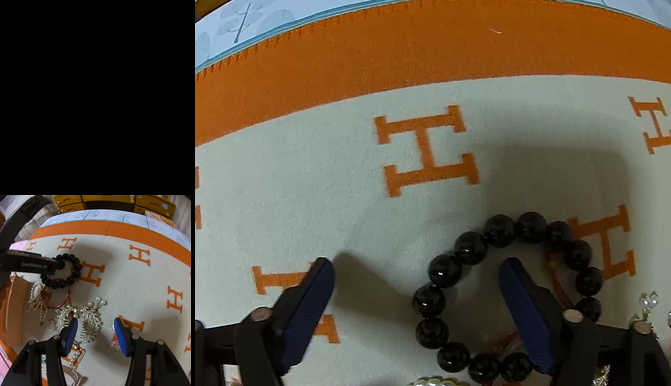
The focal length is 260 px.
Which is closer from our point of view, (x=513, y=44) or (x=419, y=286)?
(x=419, y=286)

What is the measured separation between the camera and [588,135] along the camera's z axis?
0.442ft

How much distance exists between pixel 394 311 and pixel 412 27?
0.17 meters

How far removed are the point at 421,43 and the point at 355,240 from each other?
0.12 meters

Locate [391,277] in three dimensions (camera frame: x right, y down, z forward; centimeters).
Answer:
(-1.9, 4.0, 11.9)

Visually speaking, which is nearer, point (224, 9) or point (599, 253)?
point (599, 253)

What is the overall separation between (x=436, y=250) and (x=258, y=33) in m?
0.21

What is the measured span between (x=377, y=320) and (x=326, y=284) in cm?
3.3

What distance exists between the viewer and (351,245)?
0.12 m

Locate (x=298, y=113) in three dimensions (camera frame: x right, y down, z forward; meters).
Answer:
(-0.077, -0.046, 0.133)

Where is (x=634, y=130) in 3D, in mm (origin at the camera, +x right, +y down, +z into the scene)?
(137, -42, 137)

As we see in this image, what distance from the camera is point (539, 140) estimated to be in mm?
133

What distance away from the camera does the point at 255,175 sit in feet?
0.41

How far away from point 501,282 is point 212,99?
0.22 metres

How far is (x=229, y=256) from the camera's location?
11.8 cm

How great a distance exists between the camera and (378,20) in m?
0.15

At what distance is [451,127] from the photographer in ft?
0.44

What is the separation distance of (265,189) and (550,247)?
15.3 cm

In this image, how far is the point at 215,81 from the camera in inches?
5.46

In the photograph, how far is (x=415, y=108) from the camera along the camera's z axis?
13.4 centimetres
